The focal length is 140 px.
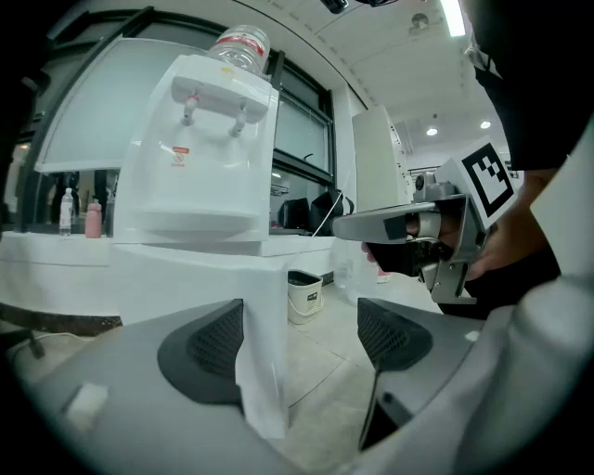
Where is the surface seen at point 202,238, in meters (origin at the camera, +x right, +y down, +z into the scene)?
(-0.168, 0.008, 0.218)

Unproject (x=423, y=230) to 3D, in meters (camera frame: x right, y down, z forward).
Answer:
(0.110, -0.003, 0.100)

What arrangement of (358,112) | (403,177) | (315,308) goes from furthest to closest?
(358,112), (403,177), (315,308)

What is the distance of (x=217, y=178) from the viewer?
0.835 ft

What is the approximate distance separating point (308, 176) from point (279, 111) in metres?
0.716

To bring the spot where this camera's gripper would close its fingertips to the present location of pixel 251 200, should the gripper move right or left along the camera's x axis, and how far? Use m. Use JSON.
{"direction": "left", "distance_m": 0.114}

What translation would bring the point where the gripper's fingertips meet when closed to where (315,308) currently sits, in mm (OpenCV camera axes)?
(67, 288, 487)

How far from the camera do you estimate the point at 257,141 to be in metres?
0.296

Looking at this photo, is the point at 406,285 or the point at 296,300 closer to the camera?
the point at 296,300

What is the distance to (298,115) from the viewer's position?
4.114 ft

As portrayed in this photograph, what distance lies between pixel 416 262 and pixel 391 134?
160.4 cm

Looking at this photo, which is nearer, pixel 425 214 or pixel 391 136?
pixel 425 214

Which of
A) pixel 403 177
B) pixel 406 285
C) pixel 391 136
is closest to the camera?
pixel 406 285

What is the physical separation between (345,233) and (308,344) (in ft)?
1.687

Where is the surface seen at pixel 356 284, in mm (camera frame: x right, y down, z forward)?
(333, 288, 746)

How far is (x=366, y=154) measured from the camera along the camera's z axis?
1.289 meters

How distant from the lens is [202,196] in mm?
239

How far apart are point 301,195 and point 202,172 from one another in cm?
126.4

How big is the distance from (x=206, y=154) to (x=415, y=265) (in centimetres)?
40.3

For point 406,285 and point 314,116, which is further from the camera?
point 314,116

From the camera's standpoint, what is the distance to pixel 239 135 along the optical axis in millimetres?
277

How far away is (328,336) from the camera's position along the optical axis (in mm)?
490

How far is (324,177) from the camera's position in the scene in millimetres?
1471

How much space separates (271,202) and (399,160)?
1403mm

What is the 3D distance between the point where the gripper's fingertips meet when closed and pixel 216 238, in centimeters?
20.6

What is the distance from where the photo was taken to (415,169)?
17.559 ft

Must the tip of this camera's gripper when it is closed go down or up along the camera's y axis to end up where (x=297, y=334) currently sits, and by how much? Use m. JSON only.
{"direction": "down", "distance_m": 0.357}
